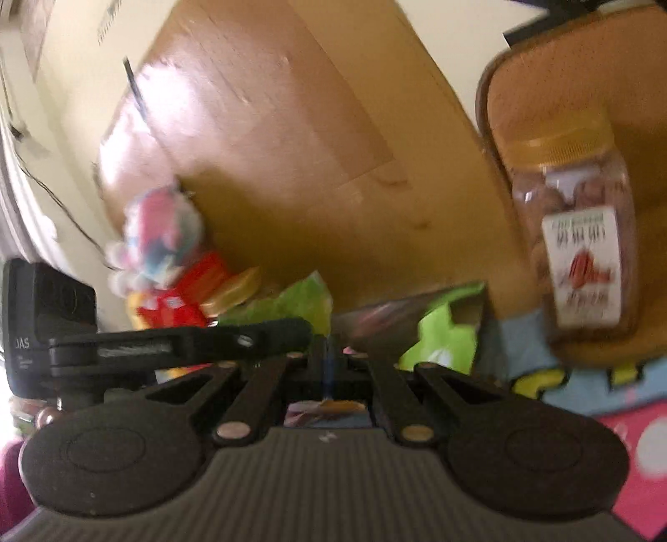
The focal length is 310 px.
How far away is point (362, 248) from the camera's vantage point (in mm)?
371

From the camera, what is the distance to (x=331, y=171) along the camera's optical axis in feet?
1.082

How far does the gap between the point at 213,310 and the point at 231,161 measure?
0.634 feet

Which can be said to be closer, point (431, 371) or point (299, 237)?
point (431, 371)

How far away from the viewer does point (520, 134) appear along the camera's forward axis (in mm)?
209

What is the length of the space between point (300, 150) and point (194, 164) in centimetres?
18.7

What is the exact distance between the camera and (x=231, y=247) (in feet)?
1.538

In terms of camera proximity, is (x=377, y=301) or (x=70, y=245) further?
(x=70, y=245)

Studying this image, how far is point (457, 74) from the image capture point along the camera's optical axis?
21.6 centimetres

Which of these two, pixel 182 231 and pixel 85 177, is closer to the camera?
pixel 182 231

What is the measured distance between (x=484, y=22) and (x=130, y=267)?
57.5 centimetres

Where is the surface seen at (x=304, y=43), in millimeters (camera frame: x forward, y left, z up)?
(250, 23, 225)

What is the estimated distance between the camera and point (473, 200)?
0.279 metres

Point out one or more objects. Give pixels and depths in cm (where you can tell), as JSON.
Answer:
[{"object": "cartoon-printed cloth", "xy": [592, 388]}, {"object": "brown padded board", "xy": [584, 75]}, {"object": "red pack", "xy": [184, 292], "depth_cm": 37.5}, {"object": "plush toy", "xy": [154, 238], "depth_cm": 38.6}]

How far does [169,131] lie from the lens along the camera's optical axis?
39.3cm

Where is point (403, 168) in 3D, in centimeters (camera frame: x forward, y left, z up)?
(29.3, -7.5, 9.9)

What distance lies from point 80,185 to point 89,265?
227 mm

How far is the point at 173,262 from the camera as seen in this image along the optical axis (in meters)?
0.394
